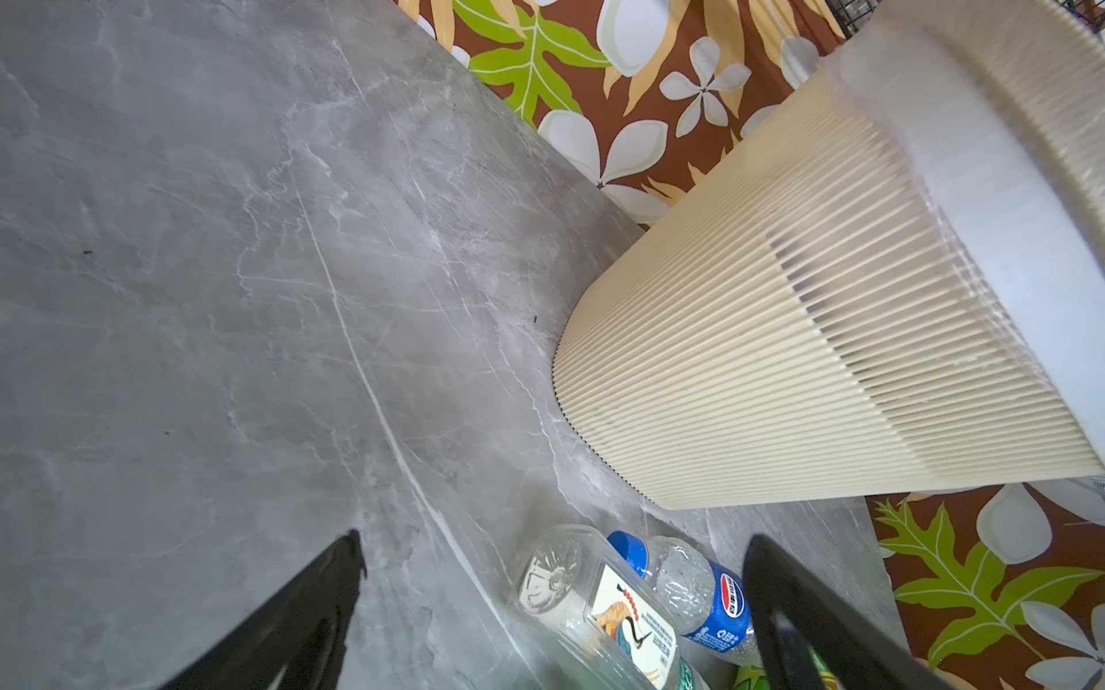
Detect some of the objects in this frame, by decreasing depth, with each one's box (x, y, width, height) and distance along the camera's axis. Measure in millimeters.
1. clear plastic bottle: [608, 531, 153, 135]; 271 mm
2. clear plastic bottle: [512, 525, 196, 165]; 203 mm
3. beige ribbed plastic bin: [554, 0, 551, 508]; 163 mm

